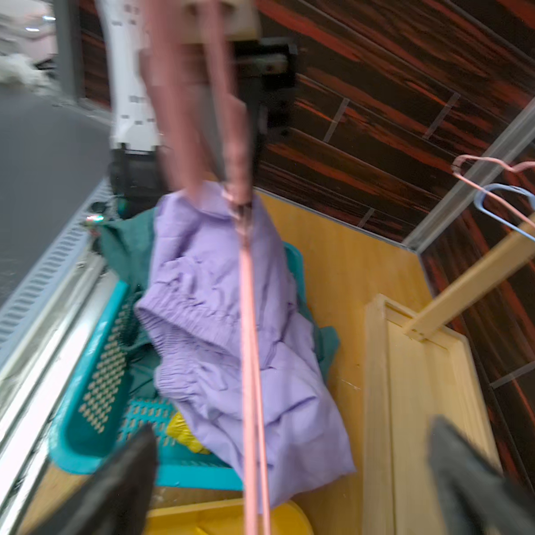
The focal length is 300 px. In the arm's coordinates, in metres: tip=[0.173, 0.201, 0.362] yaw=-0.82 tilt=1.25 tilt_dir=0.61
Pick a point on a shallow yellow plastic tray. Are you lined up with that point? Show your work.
Shallow yellow plastic tray: pixel (214, 517)
Where the gripper would land, going straight down: (155, 530)
Error right in the image ~ 0.057 m
Error up in the image ~ 0.011 m
Image right, in the arm's axes = (cos(yaw), sin(yaw)) = (cos(-0.82), sin(-0.82)) = (0.682, -0.731)
Image up, in the arm's axes = (-sin(yaw), cos(yaw)) = (0.731, 0.682)
Move = error right * image right + error up * image up = 0.057 * (0.682, -0.731) + 0.011 * (0.731, 0.682) = (0.047, -0.034) m
Target = tip + move = (0.173, 0.201) + (0.047, -0.034) = (0.220, 0.167) m
Length of the move = sqrt(0.047**2 + (-0.034)**2) = 0.058 m
Lined up (within 0.02 m)? 0.058 >= 0.02, so no
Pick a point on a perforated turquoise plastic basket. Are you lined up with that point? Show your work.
Perforated turquoise plastic basket: pixel (98, 417)
Where the gripper would land, going straight down: (155, 530)
Error right in the image ~ -0.093 m
Error up in the image ~ 0.084 m
Image right, in the arm's axes = (cos(yaw), sin(yaw)) = (cos(-0.82), sin(-0.82)) = (0.682, -0.731)
Image up, in the arm's axes = (-sin(yaw), cos(yaw)) = (0.731, 0.682)
Move = error right * image right + error up * image up = -0.093 * (0.682, -0.731) + 0.084 * (0.731, 0.682) = (-0.002, 0.125) m
Target = tip + move = (0.173, 0.201) + (-0.002, 0.125) = (0.171, 0.326) m
Length of the move = sqrt((-0.002)**2 + 0.125**2) = 0.125 m
Lined up (within 0.02 m)? 0.125 >= 0.02, so no
